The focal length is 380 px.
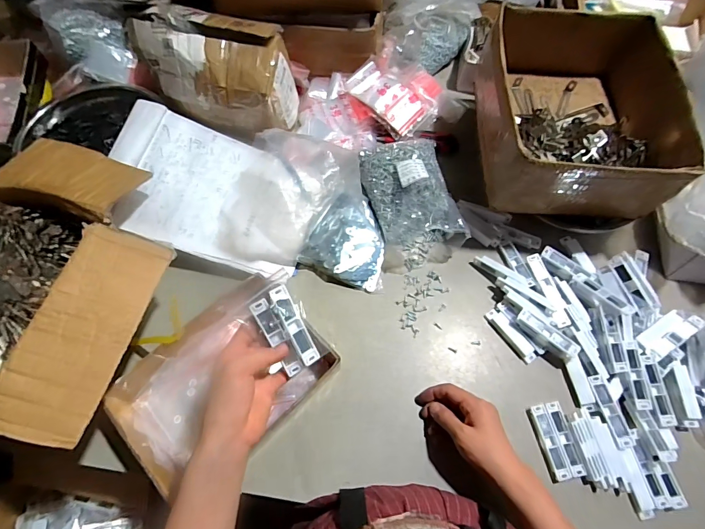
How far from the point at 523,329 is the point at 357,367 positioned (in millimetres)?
254

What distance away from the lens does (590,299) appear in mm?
575

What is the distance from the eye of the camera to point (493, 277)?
60.5 centimetres

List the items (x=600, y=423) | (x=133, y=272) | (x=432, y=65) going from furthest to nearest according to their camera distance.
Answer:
(x=432, y=65) > (x=600, y=423) > (x=133, y=272)

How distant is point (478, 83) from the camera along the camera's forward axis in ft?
2.112

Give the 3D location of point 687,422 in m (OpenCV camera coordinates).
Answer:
(0.459, 0.217, 0.517)

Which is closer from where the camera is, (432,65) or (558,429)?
(558,429)

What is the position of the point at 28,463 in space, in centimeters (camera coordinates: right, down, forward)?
(-52.3, 32.1, 61.3)

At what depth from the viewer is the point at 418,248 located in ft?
2.087

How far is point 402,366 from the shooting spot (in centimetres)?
55.9

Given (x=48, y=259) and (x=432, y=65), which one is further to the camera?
(x=432, y=65)

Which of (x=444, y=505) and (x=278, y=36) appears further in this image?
(x=278, y=36)

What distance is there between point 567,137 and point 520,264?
215 mm

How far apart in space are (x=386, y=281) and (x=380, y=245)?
5.9cm

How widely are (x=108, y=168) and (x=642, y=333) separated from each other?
797 millimetres

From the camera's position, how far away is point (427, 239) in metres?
0.643

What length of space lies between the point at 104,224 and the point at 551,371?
0.637m

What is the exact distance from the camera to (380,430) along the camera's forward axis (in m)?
0.527

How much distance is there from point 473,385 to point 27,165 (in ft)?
2.233

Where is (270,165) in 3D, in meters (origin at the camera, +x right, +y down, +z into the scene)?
(-0.137, -0.165, 0.643)

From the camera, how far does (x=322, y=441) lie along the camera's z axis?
1.682 feet

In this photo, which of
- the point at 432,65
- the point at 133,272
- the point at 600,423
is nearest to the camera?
the point at 133,272

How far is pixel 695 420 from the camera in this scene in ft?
1.690
